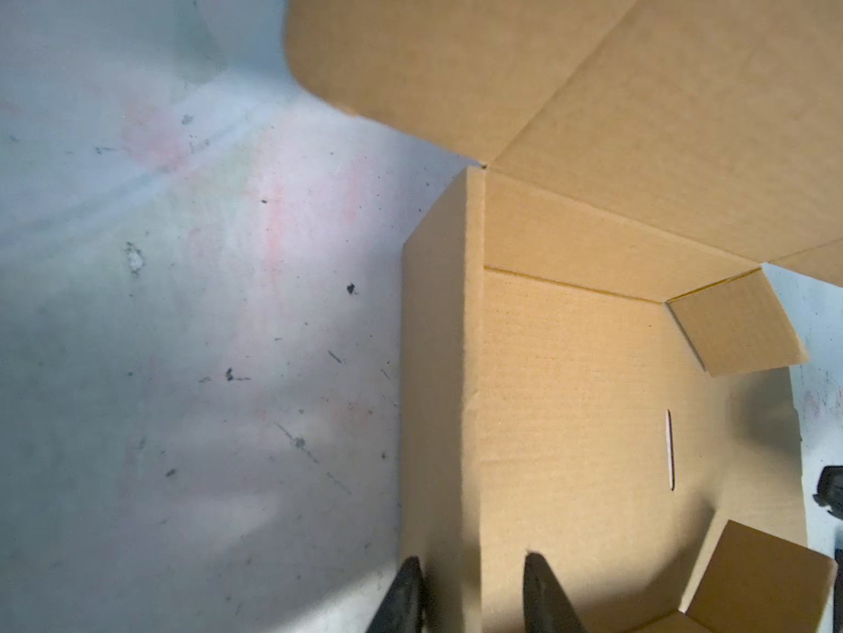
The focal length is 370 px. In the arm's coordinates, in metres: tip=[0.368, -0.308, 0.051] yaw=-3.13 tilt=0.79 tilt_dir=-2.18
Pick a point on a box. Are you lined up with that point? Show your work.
Box: pixel (699, 140)
Where the gripper would land if it went straight down: (422, 525)
Error right in the image ~ 0.017 m
Error up in the image ~ 0.082 m
Image right, in the arm's axes = (cos(yaw), sin(yaw)) = (cos(-3.13), sin(-3.13)) = (-1.000, -0.012)
Image up, in the arm's axes = (-sin(yaw), cos(yaw)) = (0.012, -1.000)
Move = error right * image right + error up * image up = 0.017 * (-1.000, -0.012) + 0.082 * (0.012, -1.000) = (-0.016, -0.082) m
Target = tip + move = (0.368, -0.308) + (-0.016, -0.082) = (0.352, -0.390) m
Length of the move = sqrt((-0.016)**2 + (-0.082)**2) = 0.084 m
Lined up (within 0.02 m)? 0.084 >= 0.02, so no
